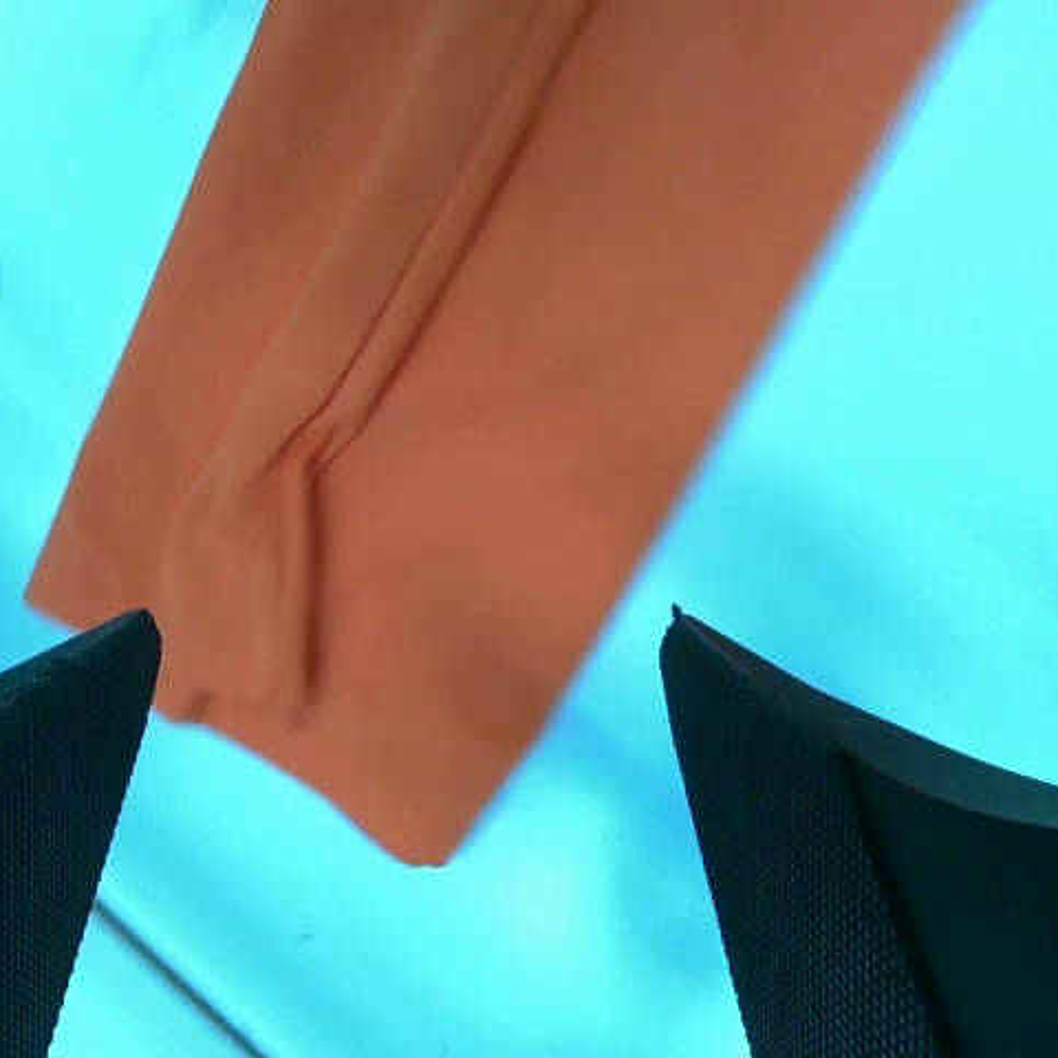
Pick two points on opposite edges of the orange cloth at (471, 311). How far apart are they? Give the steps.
Actual size ≈ 20.6 cm
Endpoints: (203, 159), (703, 444)
Size in pixels = √((703 − 203)² + (444 − 159)²) = 576 px
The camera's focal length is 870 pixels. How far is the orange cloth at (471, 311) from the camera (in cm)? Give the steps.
Distance = focal length × actual size / size in pixels = 870 × 20.6 / 576 = 31.1 cm
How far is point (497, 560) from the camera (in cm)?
30.5
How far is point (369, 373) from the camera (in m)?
0.305
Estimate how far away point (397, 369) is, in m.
0.306
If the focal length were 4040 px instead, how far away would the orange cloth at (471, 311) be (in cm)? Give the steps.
Distance = focal length × actual size / size in pixels = 4040 × 20.6 / 576 = 144.5 cm
